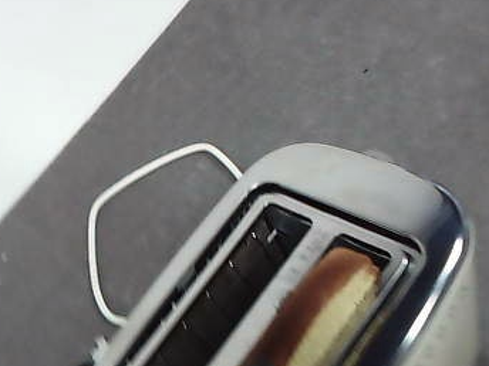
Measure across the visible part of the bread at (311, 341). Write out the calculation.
Real size ≈ 4.0 cm
Edge pixels: (274, 318), (333, 355)
Size in the image = √((333 - 274)² + (355 - 318)²) = 70 px
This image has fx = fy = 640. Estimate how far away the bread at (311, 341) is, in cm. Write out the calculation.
Distance = focal length × real size / size in the image = 640 × 4.0 / 70 = 36.6 cm
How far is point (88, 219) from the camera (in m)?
0.723
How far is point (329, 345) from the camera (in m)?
0.346
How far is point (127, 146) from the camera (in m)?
0.759
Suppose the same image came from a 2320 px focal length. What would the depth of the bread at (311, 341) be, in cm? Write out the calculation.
Distance = focal length × real size / size in the image = 2320 × 4.0 / 70 = 132.6 cm
